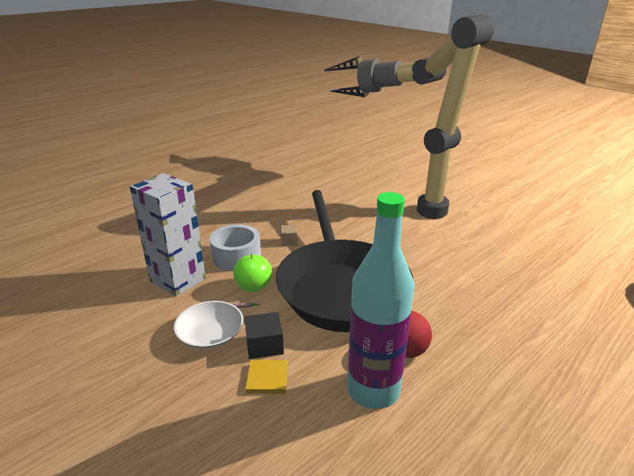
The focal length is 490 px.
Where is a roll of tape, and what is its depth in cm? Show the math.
Pixel: (233, 239)
Endpoints: (210, 250), (260, 244)
Size in the image = √((260 - 210)² + (250 - 244)²) = 50 px
True size ≈ 9.5 cm
Depth = focal length × true size / size in the image = 490 × 9.5 / 50 = 93.1 cm
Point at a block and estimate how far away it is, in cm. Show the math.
Pixel: (264, 335)
Endpoints: (261, 314), (267, 356)
Size in the image = √((267 - 261)² + (356 - 314)²) = 42 px
True size ≈ 6.4 cm
Depth = focal length × true size / size in the image = 490 × 6.4 / 42 = 74.7 cm
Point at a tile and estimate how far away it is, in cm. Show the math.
Pixel: (267, 377)
Endpoints: (248, 376), (286, 376)
Size in the image = 286 - 248 = 38 px
True size ≈ 5.5 cm
Depth = focal length × true size / size in the image = 490 × 5.5 / 38 = 70.9 cm
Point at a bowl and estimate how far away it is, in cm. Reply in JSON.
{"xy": [208, 324], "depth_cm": 80.9}
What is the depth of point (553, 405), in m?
0.675
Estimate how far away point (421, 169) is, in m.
1.370
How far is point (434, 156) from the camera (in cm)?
106.7
